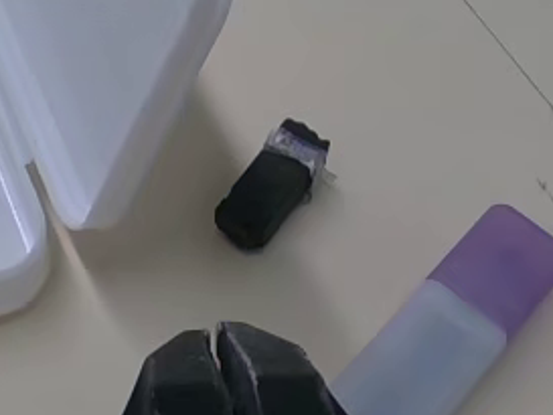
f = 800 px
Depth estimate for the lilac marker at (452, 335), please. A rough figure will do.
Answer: 8 inches.
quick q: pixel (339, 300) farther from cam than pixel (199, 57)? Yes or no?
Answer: Yes.
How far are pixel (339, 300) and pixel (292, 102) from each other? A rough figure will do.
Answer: 3 inches.
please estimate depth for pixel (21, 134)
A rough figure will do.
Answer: 9 inches.
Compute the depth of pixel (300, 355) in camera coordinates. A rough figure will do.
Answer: 3 inches.
